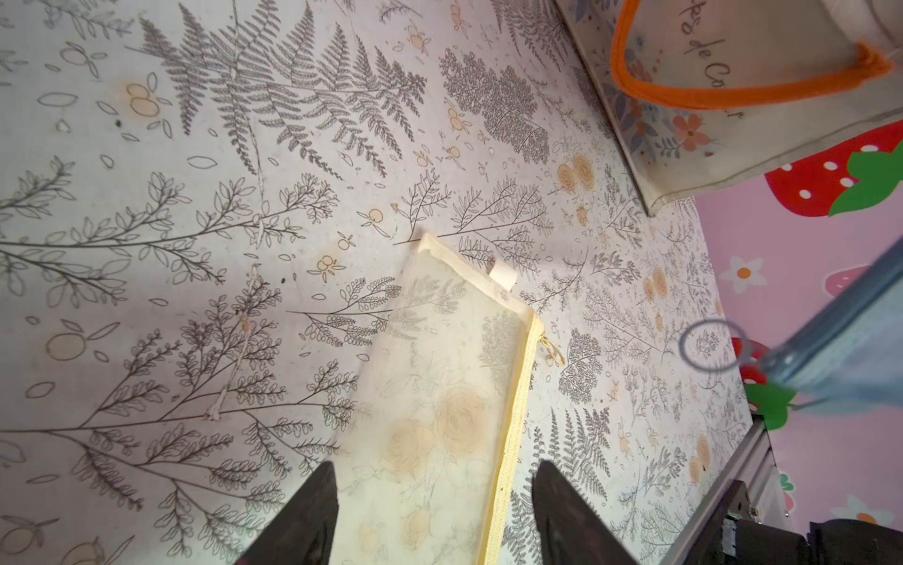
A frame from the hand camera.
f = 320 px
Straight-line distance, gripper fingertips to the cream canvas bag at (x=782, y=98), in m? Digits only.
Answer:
0.35
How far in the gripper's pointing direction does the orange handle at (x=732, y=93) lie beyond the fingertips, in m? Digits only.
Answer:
0.24
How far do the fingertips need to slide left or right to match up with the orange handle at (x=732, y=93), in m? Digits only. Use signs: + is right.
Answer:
0.24
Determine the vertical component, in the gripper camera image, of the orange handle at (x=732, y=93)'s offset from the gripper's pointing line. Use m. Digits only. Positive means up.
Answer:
0.11
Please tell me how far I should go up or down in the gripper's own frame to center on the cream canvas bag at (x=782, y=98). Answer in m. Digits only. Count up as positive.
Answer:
0.10
